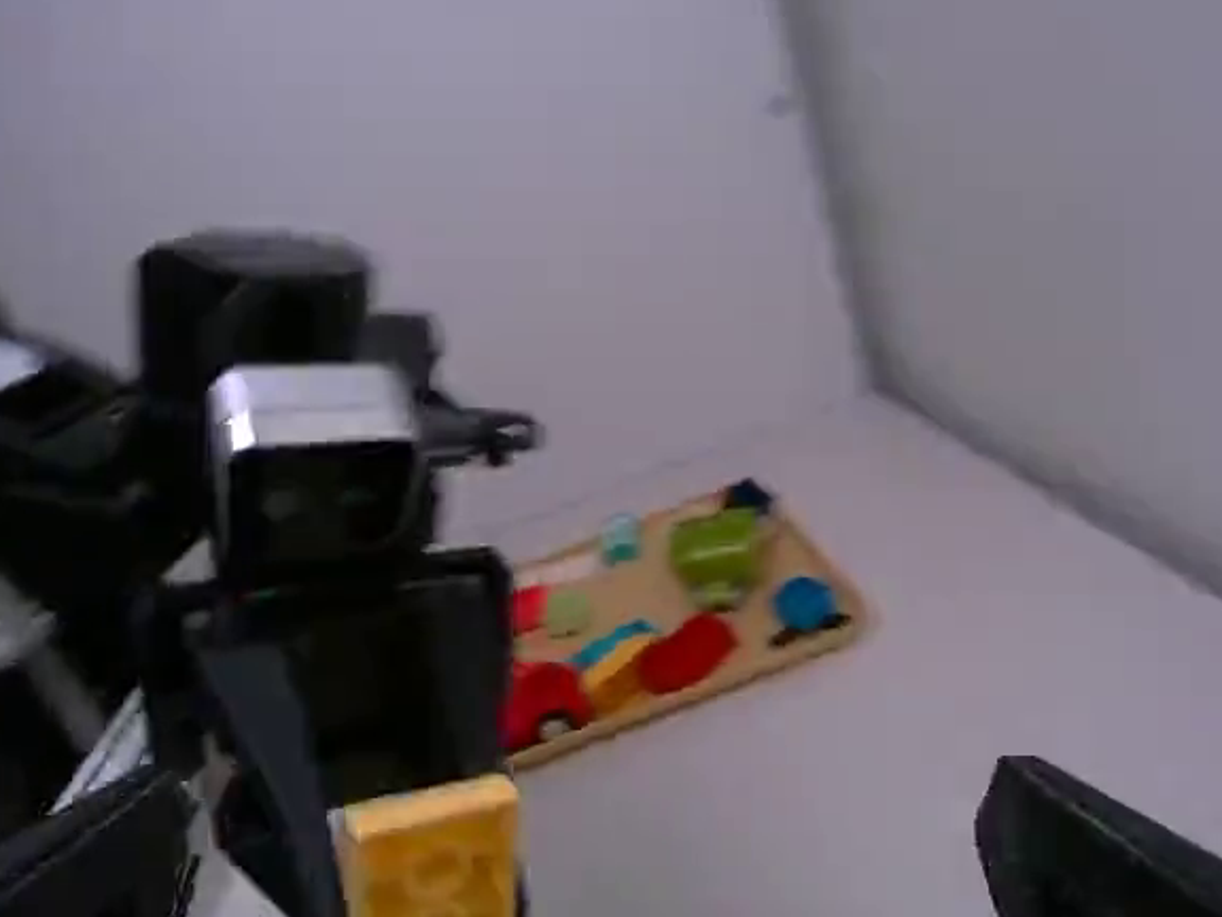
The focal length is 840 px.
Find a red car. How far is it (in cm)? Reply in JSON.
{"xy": [546, 699], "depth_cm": 54.9}
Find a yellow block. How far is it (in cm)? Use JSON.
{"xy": [427, 854], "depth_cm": 15.3}
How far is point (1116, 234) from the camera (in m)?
0.484
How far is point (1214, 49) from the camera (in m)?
0.384
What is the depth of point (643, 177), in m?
0.792
